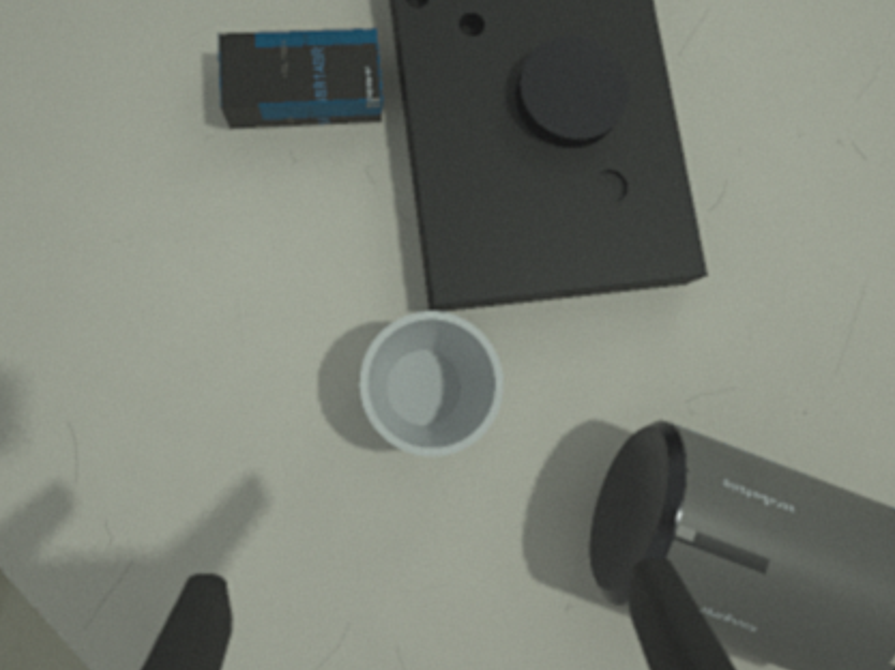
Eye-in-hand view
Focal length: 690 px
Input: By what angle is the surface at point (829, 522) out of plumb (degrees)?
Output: 59°
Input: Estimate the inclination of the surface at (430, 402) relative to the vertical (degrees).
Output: 90°
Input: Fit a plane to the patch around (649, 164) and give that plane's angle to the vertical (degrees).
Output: 90°
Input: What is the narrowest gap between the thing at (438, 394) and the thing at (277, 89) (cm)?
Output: 10 cm
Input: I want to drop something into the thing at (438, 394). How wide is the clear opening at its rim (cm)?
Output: 5 cm
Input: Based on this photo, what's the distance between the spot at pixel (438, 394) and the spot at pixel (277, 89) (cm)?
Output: 15 cm
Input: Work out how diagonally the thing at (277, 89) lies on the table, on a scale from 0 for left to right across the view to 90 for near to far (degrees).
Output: 5°
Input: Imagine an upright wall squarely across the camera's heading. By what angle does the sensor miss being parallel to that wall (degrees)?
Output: 80°
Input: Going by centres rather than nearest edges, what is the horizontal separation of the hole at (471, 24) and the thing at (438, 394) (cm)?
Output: 17 cm
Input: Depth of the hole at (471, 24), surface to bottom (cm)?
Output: 1 cm
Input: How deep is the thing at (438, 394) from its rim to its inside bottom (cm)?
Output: 4 cm
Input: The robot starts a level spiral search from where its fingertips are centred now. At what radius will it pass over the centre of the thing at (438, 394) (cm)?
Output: 5 cm
